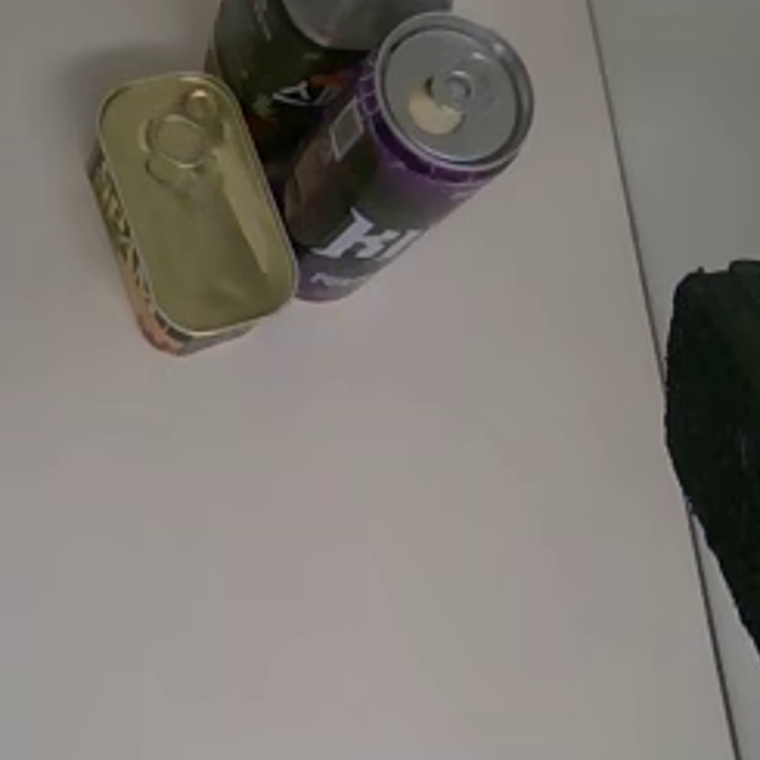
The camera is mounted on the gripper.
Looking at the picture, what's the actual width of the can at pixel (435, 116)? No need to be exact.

5 centimetres

